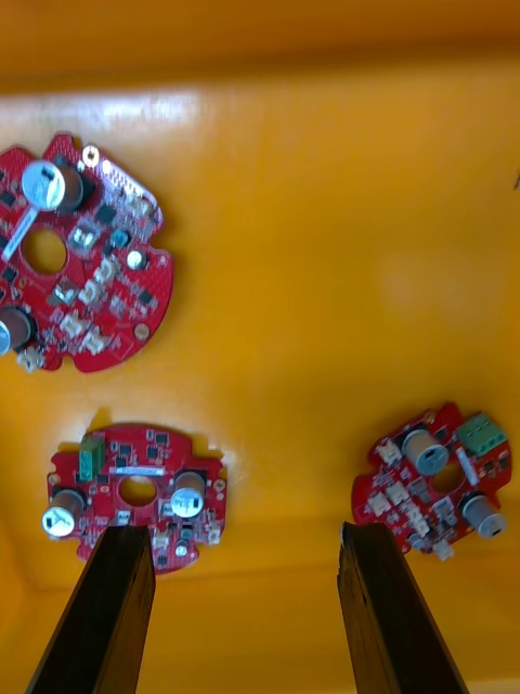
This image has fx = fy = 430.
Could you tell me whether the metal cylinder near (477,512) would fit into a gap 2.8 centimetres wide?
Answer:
yes
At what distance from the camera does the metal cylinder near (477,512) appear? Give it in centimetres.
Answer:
22.2 centimetres
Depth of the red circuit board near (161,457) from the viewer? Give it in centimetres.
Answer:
21.4 centimetres
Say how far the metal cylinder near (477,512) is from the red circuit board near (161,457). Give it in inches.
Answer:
6.6 inches
